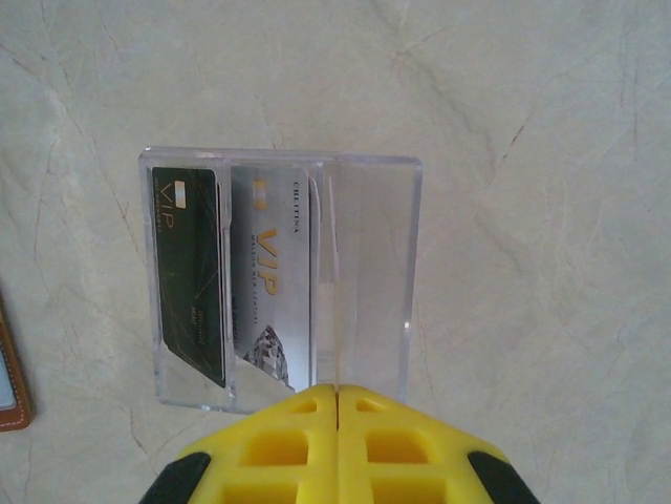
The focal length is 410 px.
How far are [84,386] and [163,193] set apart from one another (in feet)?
0.391

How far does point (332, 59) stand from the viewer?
0.609 ft

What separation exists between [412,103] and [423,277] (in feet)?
0.277

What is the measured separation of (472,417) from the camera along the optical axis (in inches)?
8.97

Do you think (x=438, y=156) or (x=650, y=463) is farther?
(x=650, y=463)

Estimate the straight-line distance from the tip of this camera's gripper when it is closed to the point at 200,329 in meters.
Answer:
0.099

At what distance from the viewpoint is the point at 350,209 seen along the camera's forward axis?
20.1cm

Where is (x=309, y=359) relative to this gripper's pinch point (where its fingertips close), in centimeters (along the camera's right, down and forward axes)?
(-0.9, 0.5, 6.4)

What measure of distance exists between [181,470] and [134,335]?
0.173 meters

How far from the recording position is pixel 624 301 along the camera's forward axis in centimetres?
21.5

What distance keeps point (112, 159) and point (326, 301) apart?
123mm

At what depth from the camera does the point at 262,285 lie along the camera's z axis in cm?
16.7

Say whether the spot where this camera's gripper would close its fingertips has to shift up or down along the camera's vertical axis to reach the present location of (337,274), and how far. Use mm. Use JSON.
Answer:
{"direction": "up", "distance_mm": 25}

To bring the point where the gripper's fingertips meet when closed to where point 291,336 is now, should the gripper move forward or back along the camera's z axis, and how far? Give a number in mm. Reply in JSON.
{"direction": "forward", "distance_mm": 67}

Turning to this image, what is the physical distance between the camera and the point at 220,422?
0.736 ft

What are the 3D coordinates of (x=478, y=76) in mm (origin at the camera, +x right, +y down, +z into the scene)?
(68, -82, 189)

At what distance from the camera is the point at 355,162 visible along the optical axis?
0.643 ft

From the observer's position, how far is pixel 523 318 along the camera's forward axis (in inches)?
8.50

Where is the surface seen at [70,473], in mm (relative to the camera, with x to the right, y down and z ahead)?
(-145, 123, 228)

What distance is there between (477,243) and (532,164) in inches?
1.79

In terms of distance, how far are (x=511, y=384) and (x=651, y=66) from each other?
6.68 inches

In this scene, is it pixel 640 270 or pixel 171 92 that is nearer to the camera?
pixel 171 92

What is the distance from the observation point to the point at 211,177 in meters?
0.152

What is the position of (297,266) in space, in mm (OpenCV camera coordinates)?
(-12, 5, 151)

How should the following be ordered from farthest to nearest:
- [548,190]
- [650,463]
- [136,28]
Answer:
[650,463] > [548,190] > [136,28]

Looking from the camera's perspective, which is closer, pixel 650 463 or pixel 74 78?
pixel 74 78

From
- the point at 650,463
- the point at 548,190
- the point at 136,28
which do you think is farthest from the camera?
the point at 650,463
